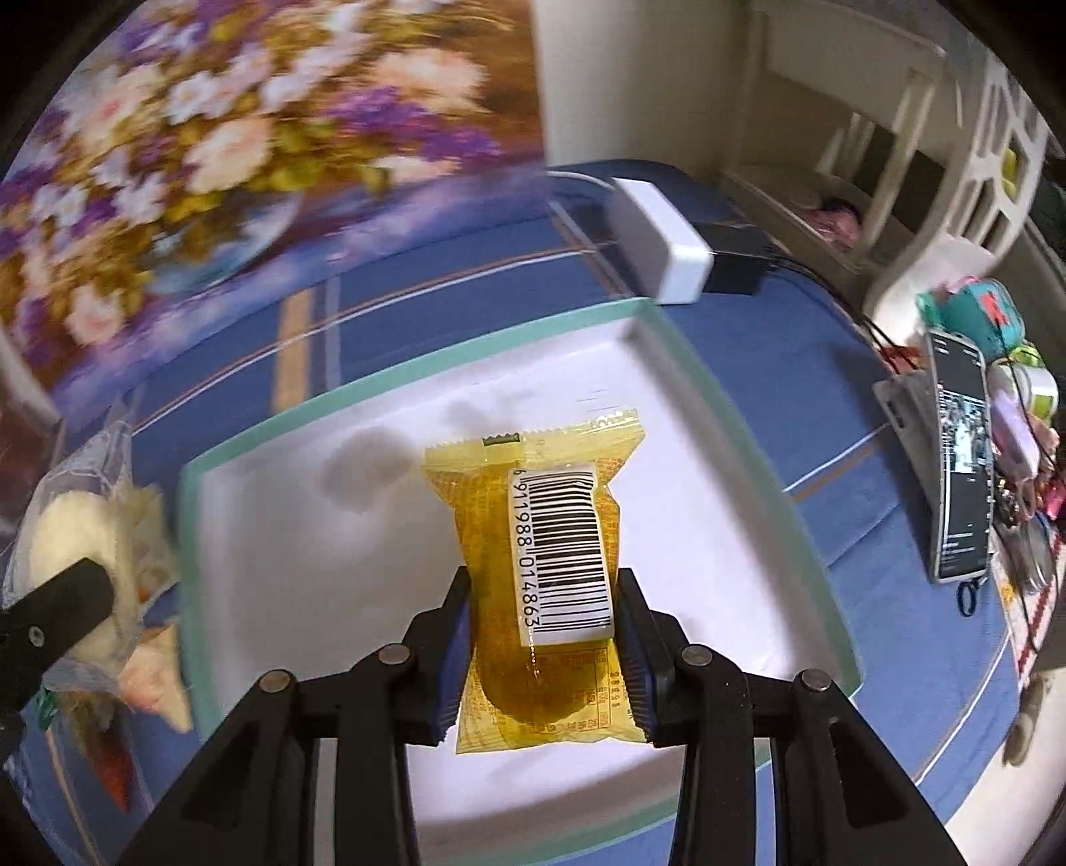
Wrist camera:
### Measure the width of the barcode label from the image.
22 millimetres

